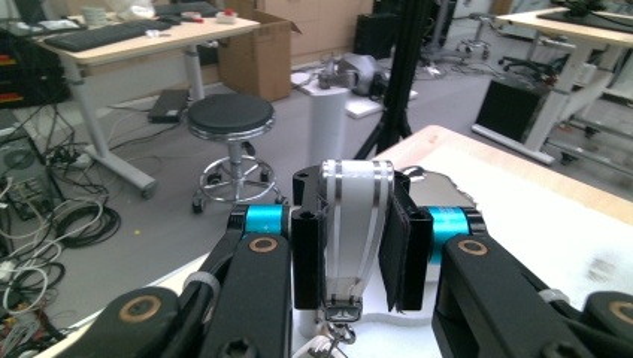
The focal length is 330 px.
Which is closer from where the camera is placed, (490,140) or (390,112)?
(390,112)

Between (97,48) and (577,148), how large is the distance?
7.859ft

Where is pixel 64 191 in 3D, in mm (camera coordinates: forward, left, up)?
(1437, 1126, -57)

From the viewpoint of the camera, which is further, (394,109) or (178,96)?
(178,96)

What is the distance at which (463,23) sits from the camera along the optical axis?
423.1cm

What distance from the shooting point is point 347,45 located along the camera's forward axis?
3463mm

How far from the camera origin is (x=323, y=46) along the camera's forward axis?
10.707 ft

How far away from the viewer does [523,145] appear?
76.80 inches

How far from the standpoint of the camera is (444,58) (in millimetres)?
3521

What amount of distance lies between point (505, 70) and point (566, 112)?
1814mm

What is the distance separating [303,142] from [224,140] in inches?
35.09

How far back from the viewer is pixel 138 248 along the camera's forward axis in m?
1.22

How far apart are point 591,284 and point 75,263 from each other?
4.691ft

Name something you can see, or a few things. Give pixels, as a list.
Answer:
- translucent white strap (357, 224)

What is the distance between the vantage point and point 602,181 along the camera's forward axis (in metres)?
1.75

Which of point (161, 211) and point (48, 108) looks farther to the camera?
point (48, 108)

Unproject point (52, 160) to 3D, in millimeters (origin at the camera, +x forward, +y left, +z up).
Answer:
(1532, 1258, 88)

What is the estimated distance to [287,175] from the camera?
166.6 centimetres
